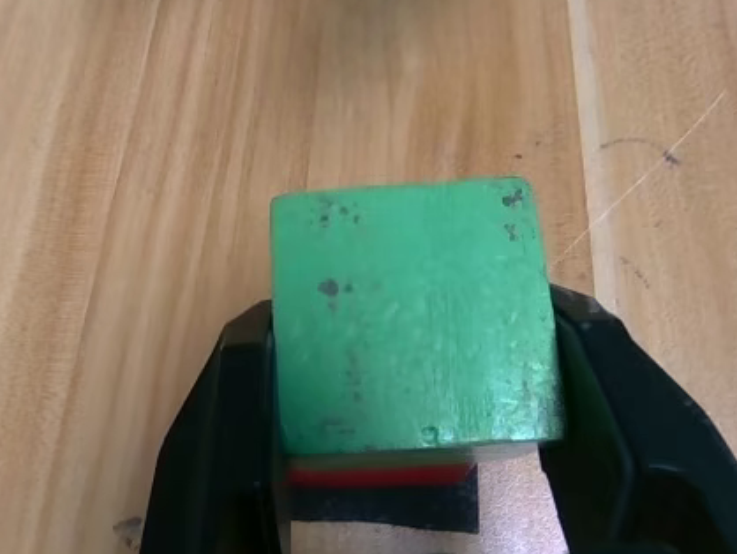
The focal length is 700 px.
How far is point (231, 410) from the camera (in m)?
0.091
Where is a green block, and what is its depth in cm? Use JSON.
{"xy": [418, 316], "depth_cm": 10.0}
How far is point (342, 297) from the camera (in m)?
0.102
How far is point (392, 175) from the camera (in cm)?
20.5
